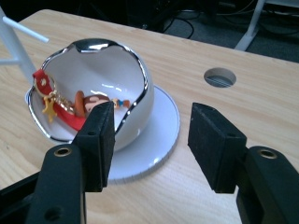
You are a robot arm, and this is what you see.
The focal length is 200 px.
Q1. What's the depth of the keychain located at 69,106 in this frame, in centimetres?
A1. 24.8cm.

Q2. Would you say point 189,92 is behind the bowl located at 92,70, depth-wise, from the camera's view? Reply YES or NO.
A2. YES

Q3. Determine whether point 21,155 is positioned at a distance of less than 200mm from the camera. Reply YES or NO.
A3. NO

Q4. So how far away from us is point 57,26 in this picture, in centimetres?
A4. 49.3cm from the camera.

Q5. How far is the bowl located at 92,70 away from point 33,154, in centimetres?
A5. Roughly 14.0cm in a straight line.

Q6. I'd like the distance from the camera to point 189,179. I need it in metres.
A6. Maybe 0.234m.

